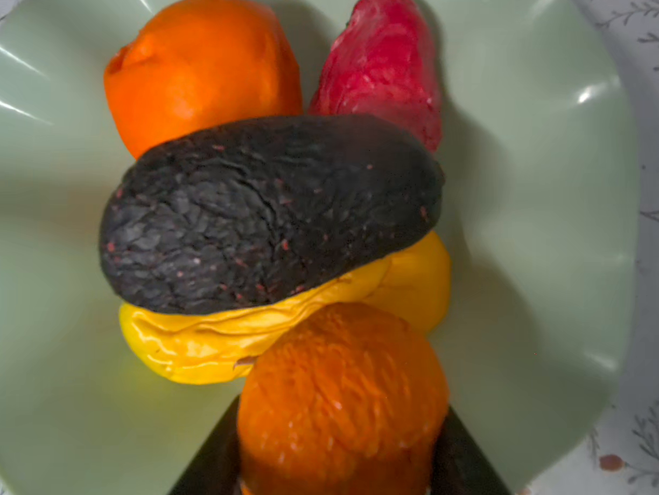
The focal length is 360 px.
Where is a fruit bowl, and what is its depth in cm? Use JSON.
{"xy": [92, 433], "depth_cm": 12.5}
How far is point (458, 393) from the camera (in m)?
0.128
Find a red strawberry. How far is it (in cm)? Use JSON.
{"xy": [379, 80], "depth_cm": 12.2}
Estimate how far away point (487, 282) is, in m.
0.139
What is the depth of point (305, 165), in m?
0.087
